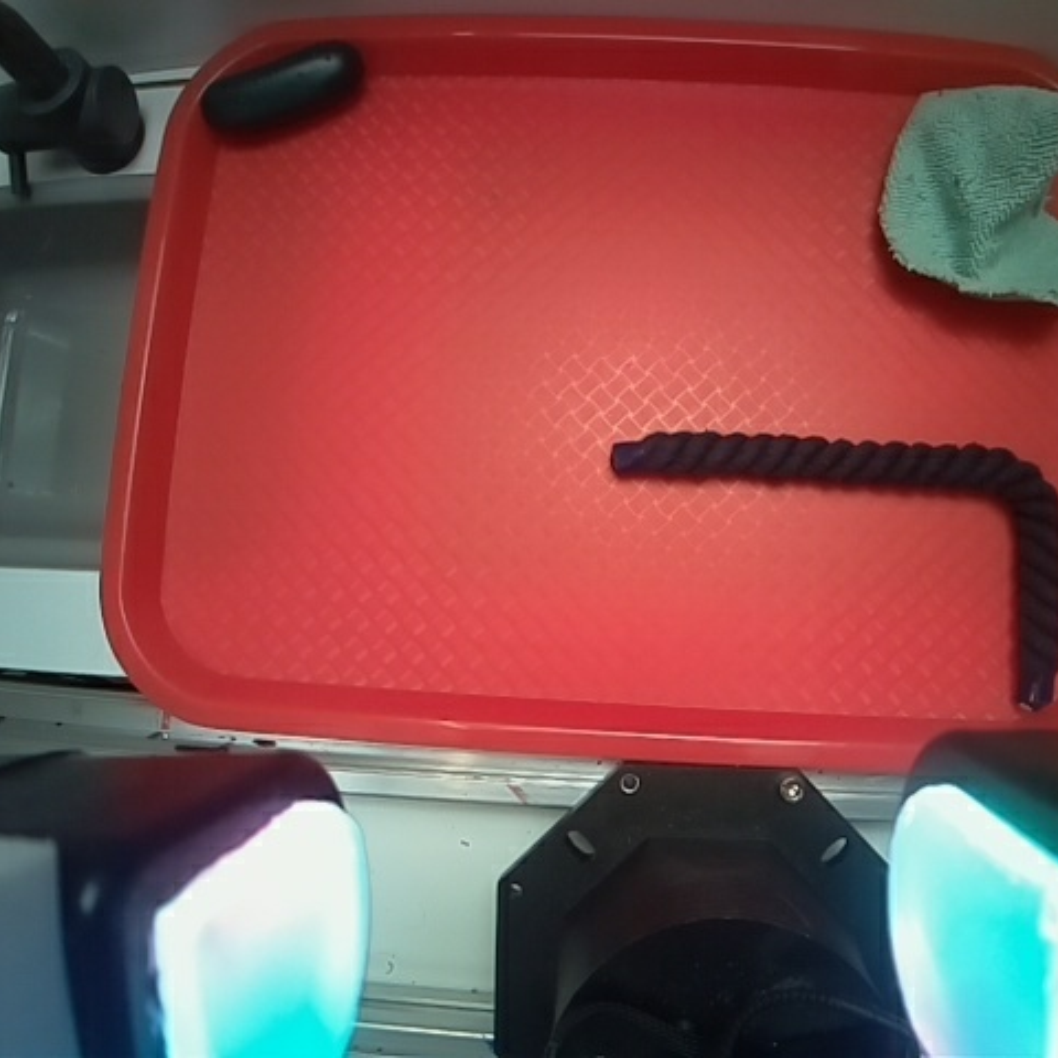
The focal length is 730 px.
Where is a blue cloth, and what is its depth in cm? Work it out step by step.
Position in the image: (986, 186)
Edges: (999, 297), (1024, 87)
Size in pixels = sqrt((1024 - 999)^2 + (297 - 87)^2) = 211 px
Physical size ≈ 8.2 cm
Depth = focal length * physical size / size in pixels = 730 * 8.2 / 211 = 28.4 cm
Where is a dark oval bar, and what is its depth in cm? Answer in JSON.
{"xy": [283, 91], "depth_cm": 29.7}
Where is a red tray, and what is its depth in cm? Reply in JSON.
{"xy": [415, 441], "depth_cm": 29.5}
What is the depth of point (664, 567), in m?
0.29
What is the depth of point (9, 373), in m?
0.30
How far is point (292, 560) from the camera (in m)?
0.29
